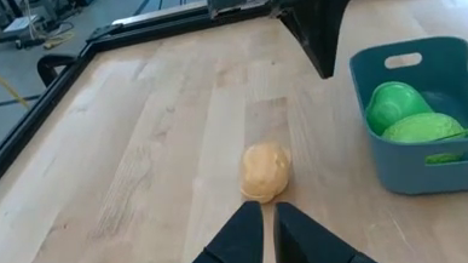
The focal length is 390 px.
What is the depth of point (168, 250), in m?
0.318
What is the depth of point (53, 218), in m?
0.385
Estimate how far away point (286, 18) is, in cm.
36.4
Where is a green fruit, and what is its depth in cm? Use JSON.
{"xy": [398, 102], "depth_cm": 32.7}
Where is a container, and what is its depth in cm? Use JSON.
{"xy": [439, 76], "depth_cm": 36.5}
